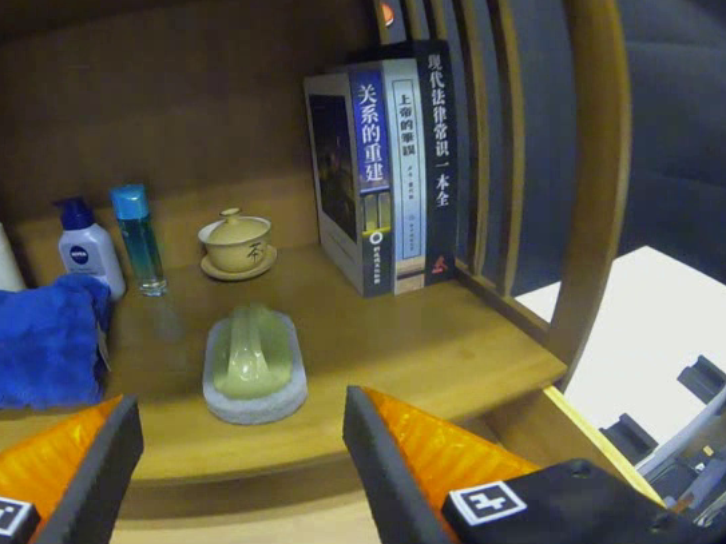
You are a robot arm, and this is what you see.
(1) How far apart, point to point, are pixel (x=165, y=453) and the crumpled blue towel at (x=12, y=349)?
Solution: about 6.1in
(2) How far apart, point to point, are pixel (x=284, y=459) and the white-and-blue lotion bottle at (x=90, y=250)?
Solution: about 13.1in
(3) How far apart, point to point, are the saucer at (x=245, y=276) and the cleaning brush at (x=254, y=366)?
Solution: about 8.6in
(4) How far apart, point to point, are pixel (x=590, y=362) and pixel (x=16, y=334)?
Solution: about 26.0in
